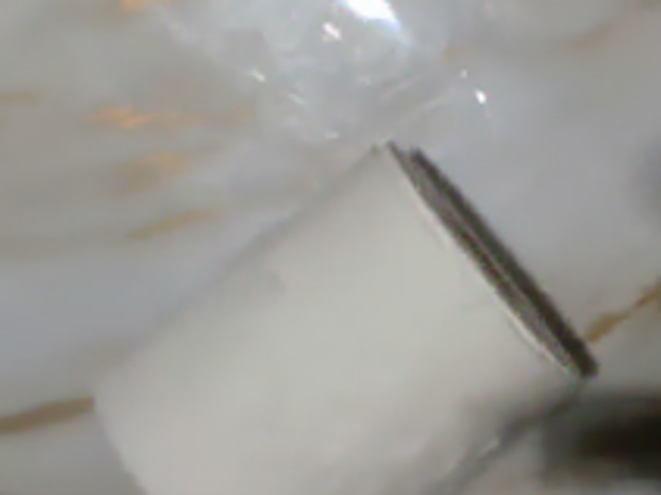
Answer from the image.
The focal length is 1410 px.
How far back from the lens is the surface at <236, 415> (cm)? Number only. 38.2
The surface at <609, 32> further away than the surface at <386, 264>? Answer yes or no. yes
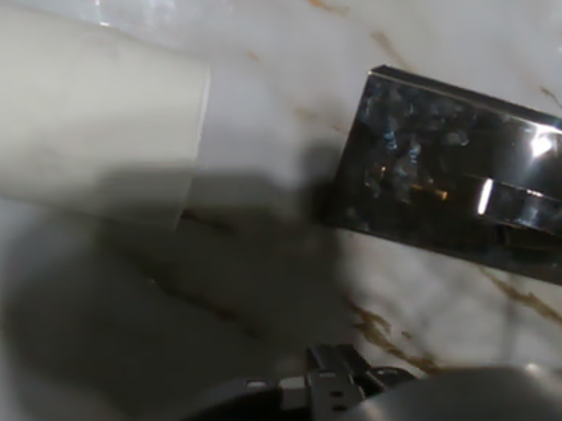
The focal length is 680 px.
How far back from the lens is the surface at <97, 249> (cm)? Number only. 40.5
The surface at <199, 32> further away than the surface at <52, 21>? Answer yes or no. yes
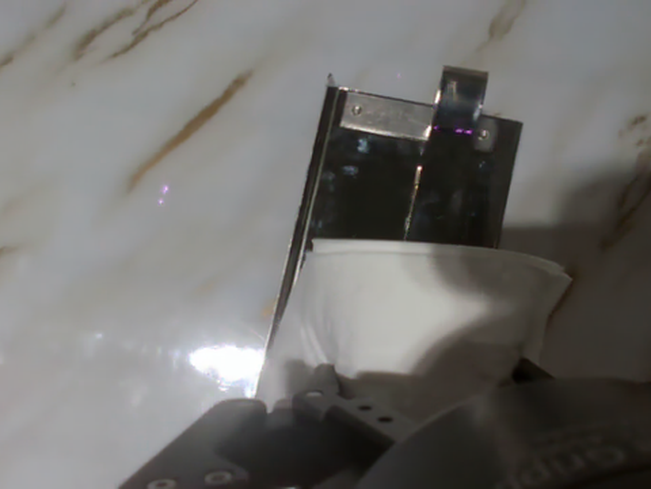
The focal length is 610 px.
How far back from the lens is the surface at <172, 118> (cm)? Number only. 32.3
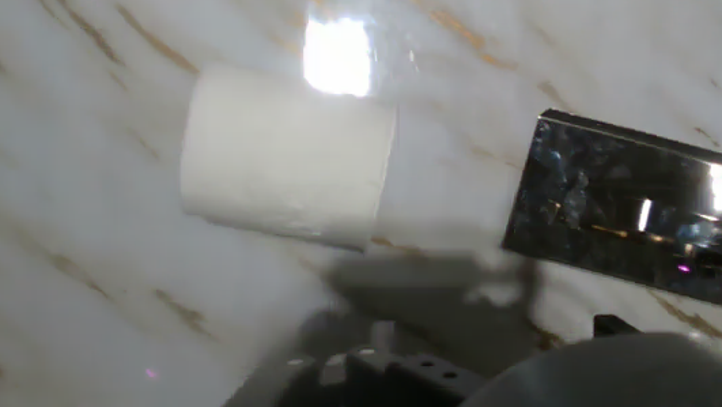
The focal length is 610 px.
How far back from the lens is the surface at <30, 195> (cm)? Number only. 41.5
